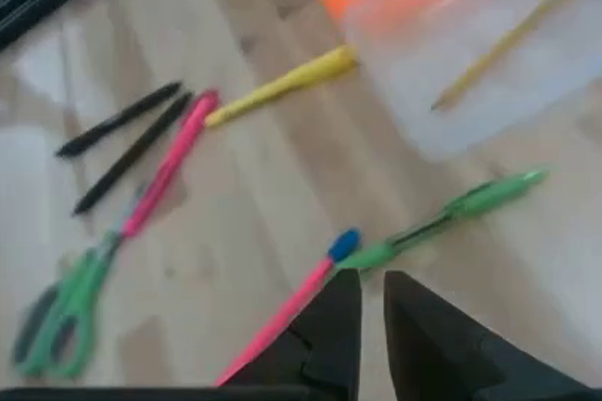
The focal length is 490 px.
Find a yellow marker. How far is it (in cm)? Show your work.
Pixel: (339, 60)
Edges: (205, 117), (354, 53)
Apparent size = sqrt((354 - 205)^2 + (117 - 53)^2) = 162 px
Physical size: about 13.1 cm
Depth = focal length * physical size / apparent size = 490 * 13.1 / 162 = 39.6 cm
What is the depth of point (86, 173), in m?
0.439
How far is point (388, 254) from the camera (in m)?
0.285
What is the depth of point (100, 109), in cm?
47.3
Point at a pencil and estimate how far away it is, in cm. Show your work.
Pixel: (107, 180)
Edges: (75, 214), (190, 94)
Apparent size = sqrt((190 - 75)^2 + (214 - 94)^2) = 166 px
Physical size: about 14.3 cm
Depth = focal length * physical size / apparent size = 490 * 14.3 / 166 = 42.2 cm
